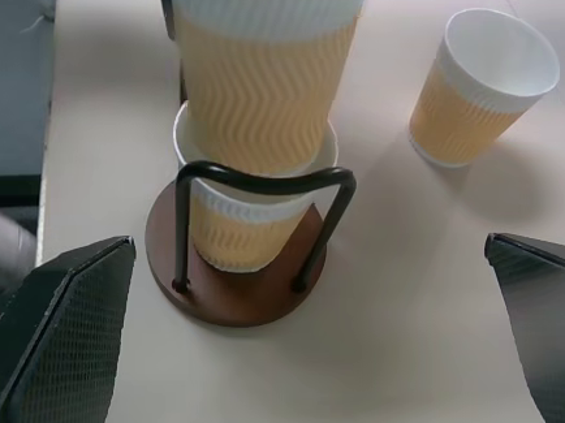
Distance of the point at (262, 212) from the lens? About 20.1 centimeters
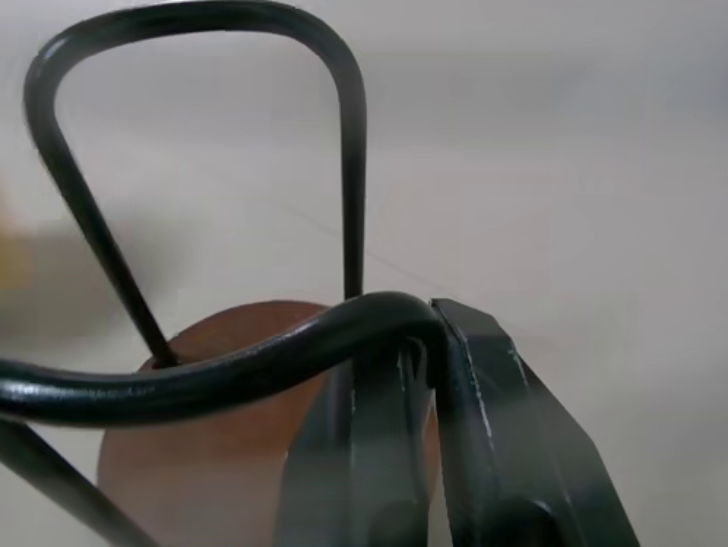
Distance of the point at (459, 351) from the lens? About 7.6 centimeters
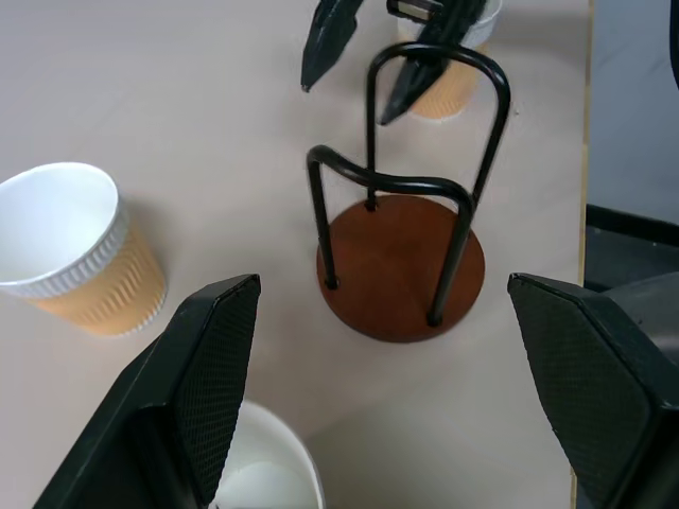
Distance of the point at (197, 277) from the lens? About 27.3 centimeters
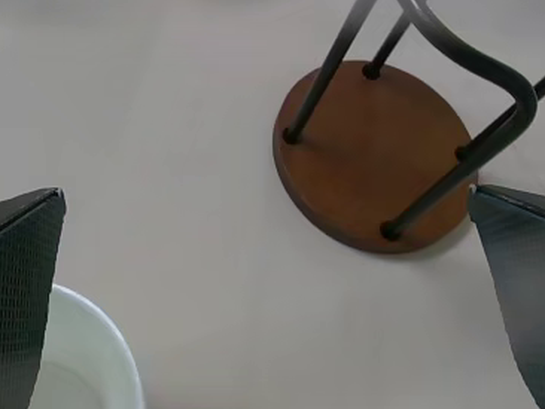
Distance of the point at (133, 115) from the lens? About 27.3 centimeters
